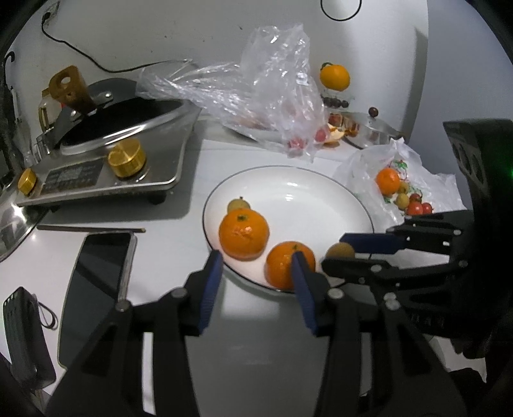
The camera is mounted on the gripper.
In the actual world, the tangerine at [243, 229] is how far from the white plate at [305, 206]?
a) 7 cm
b) 11 cm

b)

How wide must the gripper open to fit around the tangerine at [243, 229]?
a) 4 cm
b) 9 cm

a)

Distance of the white plate at [305, 206] from the lens?
a) 75 cm
b) 24 cm
c) 134 cm
d) 42 cm

b)

